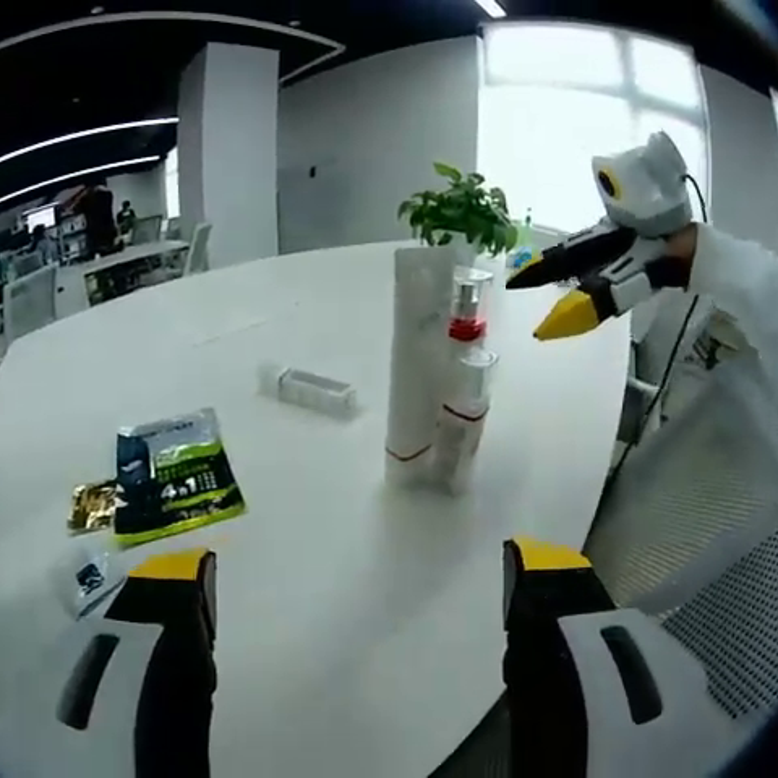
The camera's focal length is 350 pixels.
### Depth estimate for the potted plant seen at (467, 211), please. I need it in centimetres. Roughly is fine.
91cm

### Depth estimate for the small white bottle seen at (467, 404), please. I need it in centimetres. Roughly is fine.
22cm

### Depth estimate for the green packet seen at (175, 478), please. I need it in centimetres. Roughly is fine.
27cm

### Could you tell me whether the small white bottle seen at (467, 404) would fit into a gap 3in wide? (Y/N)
Y

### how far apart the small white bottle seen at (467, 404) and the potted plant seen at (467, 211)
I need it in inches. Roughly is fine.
36in

